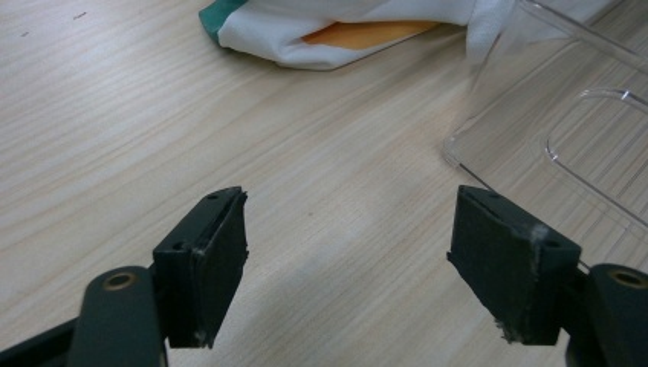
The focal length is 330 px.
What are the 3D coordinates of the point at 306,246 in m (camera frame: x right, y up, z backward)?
(-0.007, -0.026, -0.137)

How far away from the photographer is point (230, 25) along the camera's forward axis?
0.557 feet

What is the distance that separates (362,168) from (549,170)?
0.09m

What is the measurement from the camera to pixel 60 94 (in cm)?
17.8

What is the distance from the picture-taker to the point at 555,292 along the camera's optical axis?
0.217 feet

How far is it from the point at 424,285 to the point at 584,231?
3.08 inches

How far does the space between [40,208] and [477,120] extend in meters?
0.21

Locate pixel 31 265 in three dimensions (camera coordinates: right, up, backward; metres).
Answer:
(-0.116, -0.032, -0.130)

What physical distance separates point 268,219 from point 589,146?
16.5 centimetres

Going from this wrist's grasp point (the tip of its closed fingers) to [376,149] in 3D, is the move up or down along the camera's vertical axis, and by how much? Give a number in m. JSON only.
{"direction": "up", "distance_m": 0.025}

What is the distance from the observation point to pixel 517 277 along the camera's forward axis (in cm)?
7.0

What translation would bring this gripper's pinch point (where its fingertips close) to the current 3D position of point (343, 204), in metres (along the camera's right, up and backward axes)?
(-0.001, -0.002, -0.035)

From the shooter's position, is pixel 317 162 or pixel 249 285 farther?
pixel 317 162

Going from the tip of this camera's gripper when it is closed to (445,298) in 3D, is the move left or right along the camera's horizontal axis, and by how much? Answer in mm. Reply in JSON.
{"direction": "right", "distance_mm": 37}

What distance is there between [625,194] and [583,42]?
4.46 inches

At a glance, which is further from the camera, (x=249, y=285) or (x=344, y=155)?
(x=344, y=155)

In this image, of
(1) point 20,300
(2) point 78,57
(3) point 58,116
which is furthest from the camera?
(2) point 78,57

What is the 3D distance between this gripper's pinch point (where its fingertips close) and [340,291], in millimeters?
38

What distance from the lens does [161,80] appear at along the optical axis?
0.607 ft

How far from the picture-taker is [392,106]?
7.05 inches

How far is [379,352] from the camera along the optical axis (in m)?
0.12

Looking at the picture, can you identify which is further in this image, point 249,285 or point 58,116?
point 58,116

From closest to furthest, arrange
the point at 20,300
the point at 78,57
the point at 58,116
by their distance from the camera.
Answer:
the point at 20,300, the point at 58,116, the point at 78,57

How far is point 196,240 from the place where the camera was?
0.225 ft

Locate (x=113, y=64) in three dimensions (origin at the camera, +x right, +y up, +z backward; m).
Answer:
(-0.122, 0.069, -0.191)

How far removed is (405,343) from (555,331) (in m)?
0.06

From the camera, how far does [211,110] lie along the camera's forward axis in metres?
0.17
